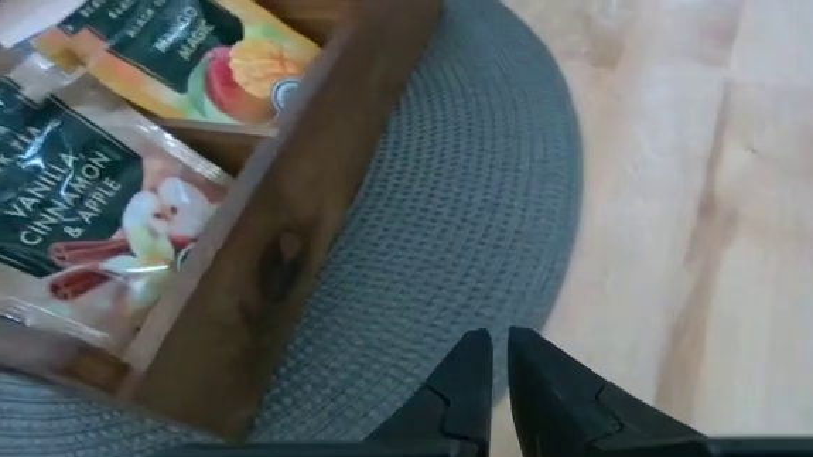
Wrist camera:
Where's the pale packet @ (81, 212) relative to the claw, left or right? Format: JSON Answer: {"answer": "left"}
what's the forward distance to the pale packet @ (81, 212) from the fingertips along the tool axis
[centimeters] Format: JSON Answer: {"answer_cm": 2.4}
